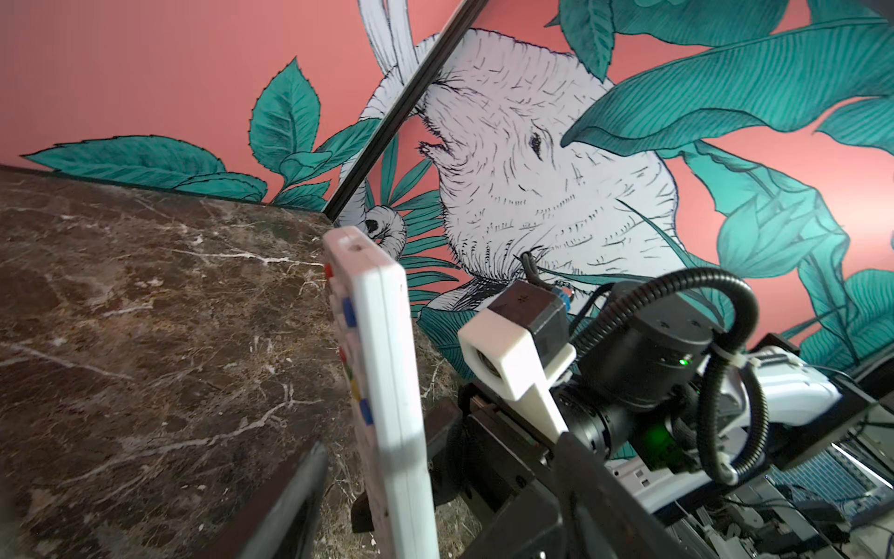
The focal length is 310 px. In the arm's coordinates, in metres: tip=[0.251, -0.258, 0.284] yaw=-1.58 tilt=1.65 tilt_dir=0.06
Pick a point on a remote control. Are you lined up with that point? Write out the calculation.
Remote control: pixel (364, 278)
Going straight down, the gripper lands at: (415, 470)
Error right in the image ≈ -0.047 m
Error up in the image ≈ 0.000 m
Image right, in the arm's axes = (cos(yaw), sin(yaw)) = (cos(-1.58), sin(-1.58)) = (-0.009, -1.000)
Image up, in the arm's axes = (-sin(yaw), cos(yaw)) = (1.000, -0.009)
Move = error right × image right + error up × image up = -0.047 × (-0.009, -1.000) + 0.000 × (1.000, -0.009) = (0.000, 0.047) m
New position = tip + move = (0.251, -0.258) + (0.000, 0.047) = (0.251, -0.211) m
Distance to move = √(0.000² + 0.047²) = 0.047 m
Lined up (within 0.02 m)? 0.047 ≥ 0.02, so no
